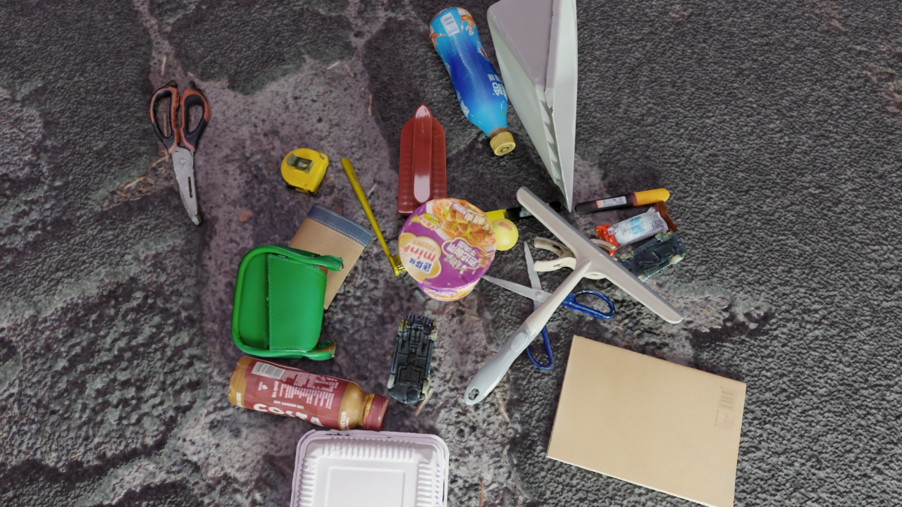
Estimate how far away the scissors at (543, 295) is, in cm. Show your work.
Edges: (601, 240), (540, 370)
Real size parallel to the image plane ≈ 17.7 cm
Apparent size = √((601 - 540)² + (370 - 240)²) = 144 px
Focal length ≈ 650 px
Distance = focal length × real size / apparent size = 650 × 17.7 / 144 = 79.9 cm
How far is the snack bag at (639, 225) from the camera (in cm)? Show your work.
Edges: (596, 238), (667, 210)
Real size parallel to the image plane ≈ 9.7 cm
Apparent size = √((667 - 596)² + (238 - 210)²) = 76 px
Distance = focal length × real size / apparent size = 650 × 9.7 / 76 = 83.0 cm
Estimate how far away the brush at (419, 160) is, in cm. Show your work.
Edges: (421, 104), (421, 204)
Real size parallel to the image plane ≈ 12.8 cm
Apparent size = 204 - 104 = 100 px
Distance = focal length × real size / apparent size = 650 × 12.8 / 100 = 83.2 cm
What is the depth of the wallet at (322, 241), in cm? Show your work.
Edges: (369, 231), (324, 306)
Real size parallel to the image plane ≈ 10.9 cm
Apparent size = √((369 - 324)² + (306 - 231)²) = 87 px
Distance = focal length × real size / apparent size = 650 × 10.9 / 87 = 81.4 cm
